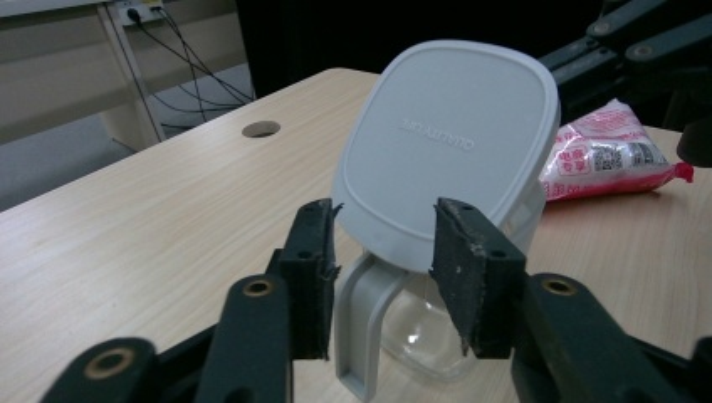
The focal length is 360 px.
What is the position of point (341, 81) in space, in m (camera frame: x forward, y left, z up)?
(0.606, 0.021, 0.199)

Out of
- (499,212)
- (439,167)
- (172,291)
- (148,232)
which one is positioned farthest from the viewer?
(148,232)

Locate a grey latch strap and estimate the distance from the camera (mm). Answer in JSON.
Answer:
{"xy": [361, 328], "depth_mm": 147}

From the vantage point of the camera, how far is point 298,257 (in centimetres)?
7.6

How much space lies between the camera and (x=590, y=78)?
0.14 m

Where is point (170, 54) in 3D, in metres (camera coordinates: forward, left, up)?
(1.488, 0.758, 0.602)

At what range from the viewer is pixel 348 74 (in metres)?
0.64

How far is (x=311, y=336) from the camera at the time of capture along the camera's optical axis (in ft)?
0.26

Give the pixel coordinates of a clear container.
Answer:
(420, 334)

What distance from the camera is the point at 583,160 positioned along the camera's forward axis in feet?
0.97

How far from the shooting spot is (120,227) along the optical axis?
320mm

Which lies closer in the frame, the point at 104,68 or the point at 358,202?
the point at 358,202

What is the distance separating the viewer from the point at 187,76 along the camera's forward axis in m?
1.57

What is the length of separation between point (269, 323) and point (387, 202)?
9.3cm

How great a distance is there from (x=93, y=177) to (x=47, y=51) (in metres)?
1.20

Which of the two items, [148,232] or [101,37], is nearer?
[148,232]

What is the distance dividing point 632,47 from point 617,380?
0.14m

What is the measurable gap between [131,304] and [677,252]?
398 millimetres

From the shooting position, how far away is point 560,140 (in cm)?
30.9
